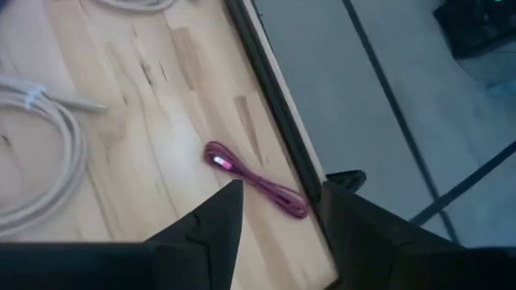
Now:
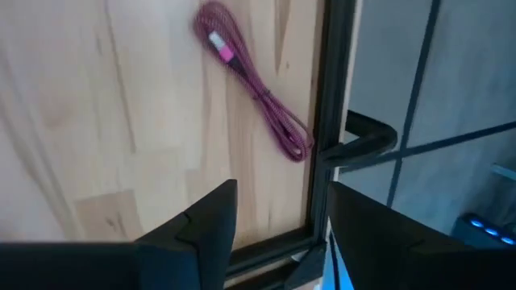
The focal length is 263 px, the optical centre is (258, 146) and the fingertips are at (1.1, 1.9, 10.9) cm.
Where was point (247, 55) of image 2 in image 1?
[240, 162]
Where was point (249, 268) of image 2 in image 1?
out of view
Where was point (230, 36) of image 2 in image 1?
[226, 155]
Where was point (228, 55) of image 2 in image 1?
[228, 165]
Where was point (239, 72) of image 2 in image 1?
[238, 173]
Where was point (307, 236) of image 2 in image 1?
[339, 285]
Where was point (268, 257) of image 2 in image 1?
out of view
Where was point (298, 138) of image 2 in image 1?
[296, 201]
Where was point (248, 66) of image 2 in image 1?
[242, 167]
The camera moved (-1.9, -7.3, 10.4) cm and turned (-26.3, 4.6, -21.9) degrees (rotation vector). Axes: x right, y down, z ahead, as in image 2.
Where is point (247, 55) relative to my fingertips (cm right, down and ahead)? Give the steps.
Match in image 1: (240, 162)
Lens distortion: small
With the camera's turn undone = (240, 162) rotated by (26.3, -4.6, 21.9) degrees = (236, 25)
Disparity in y = 25 - 55 = -30 px
Pixels from centre = 25 - 146 = -121 px
Depth = (focal length × move down - pixels from centre × move ahead) / disparity = (263 × (-7.3) - (-121) × 10.4) / (-30) = (-1919.9 - (-1258.4)) / (-30) = -661.5 / (-30) = 22.1 cm
Right of the camera = (x - centre x) × depth / focal length = (247 - 258) × 22.1 / 263 = -0.9 cm
Down from the camera = (y - centre y) × depth / focal length = (55 - 146) × 22.1 / 263 = -7.6 cm
Offset = (right, down, depth) - fingertips = (-0.9, -7.6, 22.1) - (1.1, 1.9, 10.9) = (-2.0, -9.5, 11.2) cm
If I closed now, would that point be between the fingertips? no
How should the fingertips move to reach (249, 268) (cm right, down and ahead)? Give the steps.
Match in image 1: out of view, so can't triangulate
Depth by eye ≈ 29.9 cm
Right of the camera = (x - centre x) × depth / focal length = (249 - 258) × 29.9 / 263 = -1.0 cm
Down from the camera = (y - centre y) × depth / focal length = (268 - 146) × 29.9 / 263 = 13.9 cm
Offset = (right, down, depth) - fingertips = (-1.0, 13.9, 29.9) - (1.1, 1.9, 10.9) = (-2.1, 12.0, 19.0) cm
If I closed now, would that point be between the fingertips? no
